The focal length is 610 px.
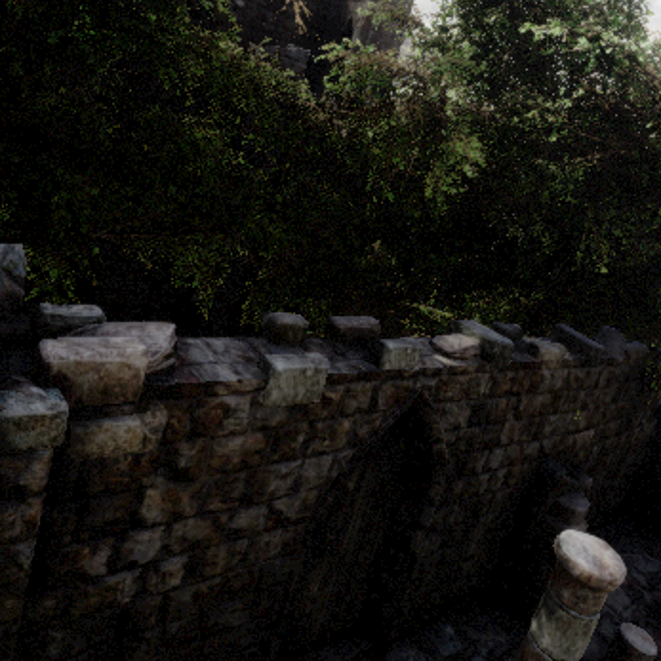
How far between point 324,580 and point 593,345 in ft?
16.7

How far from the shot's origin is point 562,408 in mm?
9289

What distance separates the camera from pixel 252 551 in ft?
20.9

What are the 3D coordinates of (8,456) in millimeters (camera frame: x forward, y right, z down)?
(4024, -1889, 729)

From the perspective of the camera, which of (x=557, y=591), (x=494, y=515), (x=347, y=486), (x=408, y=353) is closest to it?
(x=557, y=591)

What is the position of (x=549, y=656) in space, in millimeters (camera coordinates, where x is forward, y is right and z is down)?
(5384, 1963, 2855)

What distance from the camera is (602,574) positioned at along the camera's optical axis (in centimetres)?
503

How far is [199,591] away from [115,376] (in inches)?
108

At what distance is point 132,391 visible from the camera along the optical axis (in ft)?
15.2

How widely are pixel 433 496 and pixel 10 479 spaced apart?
5228 mm

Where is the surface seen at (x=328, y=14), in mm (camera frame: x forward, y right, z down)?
(25724, 14, -13773)

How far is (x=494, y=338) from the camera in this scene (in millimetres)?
7520

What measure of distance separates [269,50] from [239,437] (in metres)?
14.2

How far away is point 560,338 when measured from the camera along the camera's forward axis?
368 inches

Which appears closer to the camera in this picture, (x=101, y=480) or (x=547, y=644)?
(x=101, y=480)

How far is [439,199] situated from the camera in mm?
8192

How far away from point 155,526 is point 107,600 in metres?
0.75

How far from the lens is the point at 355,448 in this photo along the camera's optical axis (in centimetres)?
657

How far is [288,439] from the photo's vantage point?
588 cm

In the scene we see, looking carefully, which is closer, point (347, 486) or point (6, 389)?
point (6, 389)

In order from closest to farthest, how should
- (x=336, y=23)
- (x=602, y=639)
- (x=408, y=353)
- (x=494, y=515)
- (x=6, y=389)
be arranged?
1. (x=6, y=389)
2. (x=408, y=353)
3. (x=494, y=515)
4. (x=602, y=639)
5. (x=336, y=23)

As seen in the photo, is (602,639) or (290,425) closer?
(290,425)

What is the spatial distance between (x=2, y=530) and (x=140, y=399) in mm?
1114
